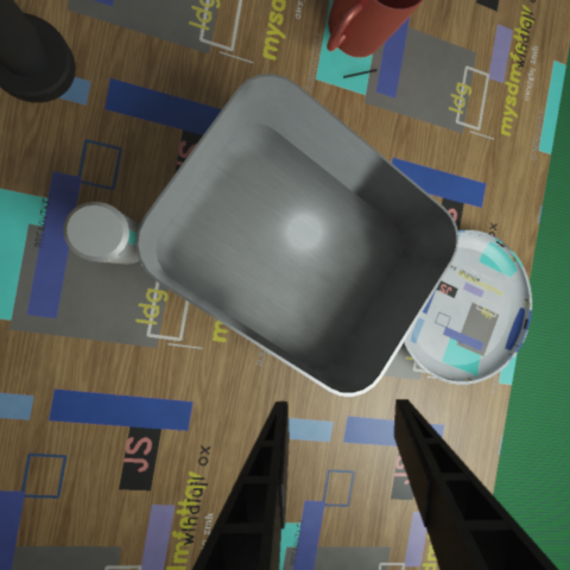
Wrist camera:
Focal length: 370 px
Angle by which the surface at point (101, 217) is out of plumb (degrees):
90 deg
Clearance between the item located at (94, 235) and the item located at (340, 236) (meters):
0.005 m
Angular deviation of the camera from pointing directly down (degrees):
12 deg
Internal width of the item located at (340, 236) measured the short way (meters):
0.237 m
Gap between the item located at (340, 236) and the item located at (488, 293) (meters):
0.007 m
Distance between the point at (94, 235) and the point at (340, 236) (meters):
0.308 m
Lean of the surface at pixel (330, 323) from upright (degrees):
90 deg
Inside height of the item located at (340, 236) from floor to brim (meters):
0.121 m
